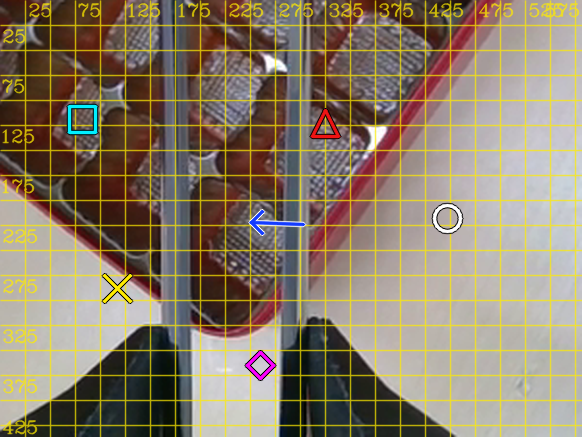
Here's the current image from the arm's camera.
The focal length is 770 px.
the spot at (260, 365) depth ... 12.5 inches
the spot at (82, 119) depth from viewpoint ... 11.7 inches
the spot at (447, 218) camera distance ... 11.7 inches
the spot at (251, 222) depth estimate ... 11.9 inches
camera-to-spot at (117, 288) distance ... 13.0 inches
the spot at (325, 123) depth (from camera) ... 11.7 inches
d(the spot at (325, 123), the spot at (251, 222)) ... 1.9 inches
